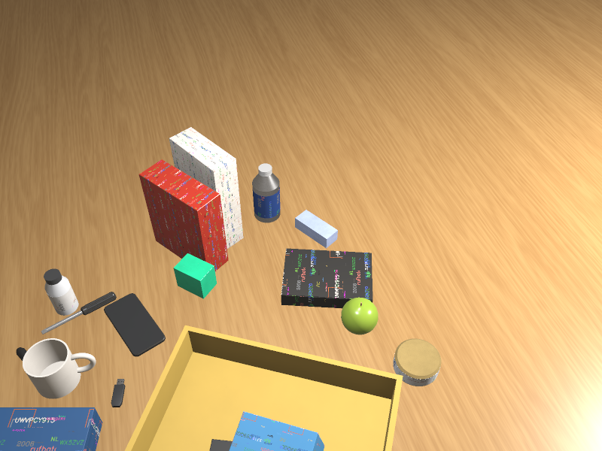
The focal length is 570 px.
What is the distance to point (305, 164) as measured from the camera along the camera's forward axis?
149.0 cm

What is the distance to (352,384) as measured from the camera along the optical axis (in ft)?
3.374

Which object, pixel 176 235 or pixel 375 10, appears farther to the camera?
pixel 375 10

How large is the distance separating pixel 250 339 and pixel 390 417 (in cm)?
32.0

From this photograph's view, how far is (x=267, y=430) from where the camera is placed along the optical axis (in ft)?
2.827

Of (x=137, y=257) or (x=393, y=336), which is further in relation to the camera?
(x=137, y=257)

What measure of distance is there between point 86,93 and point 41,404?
1.005 metres

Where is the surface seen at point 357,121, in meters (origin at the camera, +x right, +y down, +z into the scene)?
(0.158, -0.295, 1.623)

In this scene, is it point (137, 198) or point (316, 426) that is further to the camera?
point (137, 198)

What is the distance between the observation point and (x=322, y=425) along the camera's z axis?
0.996 metres

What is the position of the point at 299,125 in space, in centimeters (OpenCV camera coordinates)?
(-0.3, -27.9, 160.6)

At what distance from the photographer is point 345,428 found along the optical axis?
0.992 m

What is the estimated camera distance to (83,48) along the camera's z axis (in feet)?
6.215

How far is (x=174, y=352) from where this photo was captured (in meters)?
1.011

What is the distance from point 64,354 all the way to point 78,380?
0.183 ft

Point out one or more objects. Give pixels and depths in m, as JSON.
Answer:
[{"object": "bottle", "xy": [266, 195], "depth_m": 1.277}, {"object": "can", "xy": [417, 362], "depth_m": 1.047}, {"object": "block", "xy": [316, 228], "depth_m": 1.287}]

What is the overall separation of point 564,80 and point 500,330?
101.5cm

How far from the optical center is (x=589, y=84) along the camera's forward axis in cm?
176.6
